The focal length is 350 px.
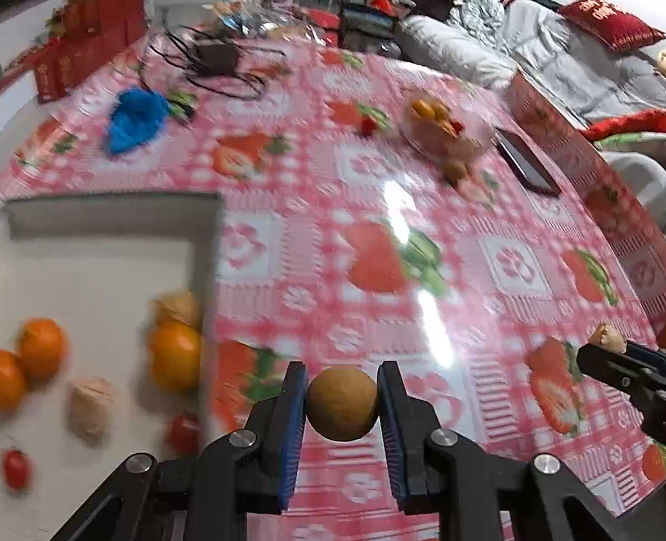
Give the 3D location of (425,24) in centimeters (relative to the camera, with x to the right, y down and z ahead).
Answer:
(63.3, -173.5, 191.1)

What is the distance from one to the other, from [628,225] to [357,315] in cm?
45.2

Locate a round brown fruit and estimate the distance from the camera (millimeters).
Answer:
(342,404), 95 millimeters

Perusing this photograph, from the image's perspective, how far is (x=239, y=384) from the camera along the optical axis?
18.6 cm

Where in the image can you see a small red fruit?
(16, 468)

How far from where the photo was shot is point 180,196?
0.226 meters

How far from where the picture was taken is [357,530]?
0.144 meters

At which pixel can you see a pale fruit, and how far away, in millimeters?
[90, 405], 131 millimeters

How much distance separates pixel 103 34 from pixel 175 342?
2.513 m

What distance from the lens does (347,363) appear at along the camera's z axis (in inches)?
8.18

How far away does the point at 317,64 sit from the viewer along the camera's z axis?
0.533 m

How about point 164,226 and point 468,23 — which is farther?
point 468,23

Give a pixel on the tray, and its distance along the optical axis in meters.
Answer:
(113, 215), 0.222 meters

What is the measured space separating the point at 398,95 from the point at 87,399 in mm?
555

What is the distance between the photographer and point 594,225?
39.7 cm

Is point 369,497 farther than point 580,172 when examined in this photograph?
No

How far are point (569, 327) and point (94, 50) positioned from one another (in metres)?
2.549

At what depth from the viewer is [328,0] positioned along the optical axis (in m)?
3.993

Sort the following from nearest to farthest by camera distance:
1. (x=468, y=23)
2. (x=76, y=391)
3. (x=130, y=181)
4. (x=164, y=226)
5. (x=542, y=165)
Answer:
1. (x=76, y=391)
2. (x=164, y=226)
3. (x=130, y=181)
4. (x=542, y=165)
5. (x=468, y=23)

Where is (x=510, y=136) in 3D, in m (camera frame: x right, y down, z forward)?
(0.290, -0.225, 0.486)

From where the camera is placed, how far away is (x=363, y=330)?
225mm
